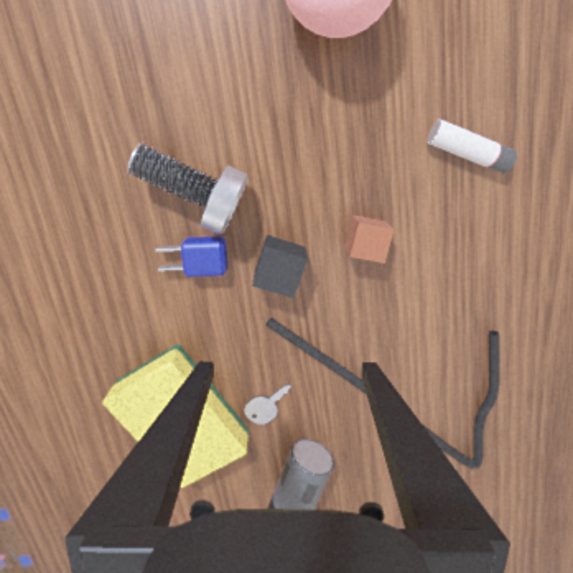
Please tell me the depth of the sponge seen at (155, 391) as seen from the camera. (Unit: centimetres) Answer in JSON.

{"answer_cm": 26.9}

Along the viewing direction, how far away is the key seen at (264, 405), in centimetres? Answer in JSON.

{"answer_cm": 30.3}

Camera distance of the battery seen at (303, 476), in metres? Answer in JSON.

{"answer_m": 0.291}

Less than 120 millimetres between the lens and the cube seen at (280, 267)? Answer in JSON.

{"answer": false}

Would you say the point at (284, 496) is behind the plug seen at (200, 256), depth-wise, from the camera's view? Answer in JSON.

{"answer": true}

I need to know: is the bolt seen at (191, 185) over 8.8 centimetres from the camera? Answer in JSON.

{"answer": true}

